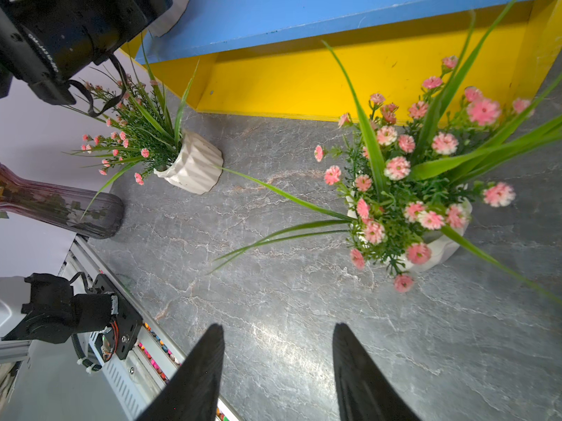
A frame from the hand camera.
the point at (x=189, y=317) or the point at (x=8, y=375) nearer camera: the point at (x=189, y=317)
farther object (the point at (x=386, y=285) | the point at (x=129, y=321)): the point at (x=129, y=321)
distance between the point at (x=8, y=375) and the point at (x=428, y=127): 99.8 cm
the point at (x=214, y=165)/the point at (x=428, y=127) closer to camera: the point at (x=428, y=127)
